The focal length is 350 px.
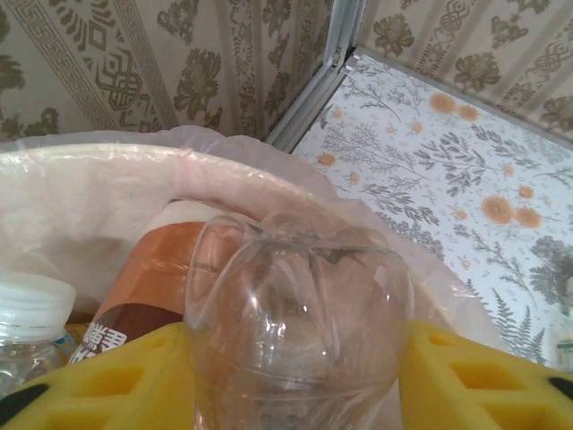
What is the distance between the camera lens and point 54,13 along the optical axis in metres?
0.177

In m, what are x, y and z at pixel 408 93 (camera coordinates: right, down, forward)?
(0.183, -0.187, 0.532)

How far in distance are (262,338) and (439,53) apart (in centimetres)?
58.6

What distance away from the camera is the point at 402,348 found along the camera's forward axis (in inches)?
3.10

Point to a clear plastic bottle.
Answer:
(295,305)

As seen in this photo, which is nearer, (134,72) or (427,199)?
(134,72)

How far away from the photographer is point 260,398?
3.15 inches

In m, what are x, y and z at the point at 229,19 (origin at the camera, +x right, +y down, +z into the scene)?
(-0.054, -0.176, 0.310)

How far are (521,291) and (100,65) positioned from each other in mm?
483

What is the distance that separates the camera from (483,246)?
0.438 metres

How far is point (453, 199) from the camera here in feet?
1.518

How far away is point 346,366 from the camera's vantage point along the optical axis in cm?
8.1

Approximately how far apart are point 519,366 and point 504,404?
1.4cm

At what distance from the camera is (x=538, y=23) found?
438 mm

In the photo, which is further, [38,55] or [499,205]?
[499,205]

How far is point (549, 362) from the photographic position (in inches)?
15.23

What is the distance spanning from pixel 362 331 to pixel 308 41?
0.503 m

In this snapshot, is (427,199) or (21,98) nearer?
(21,98)
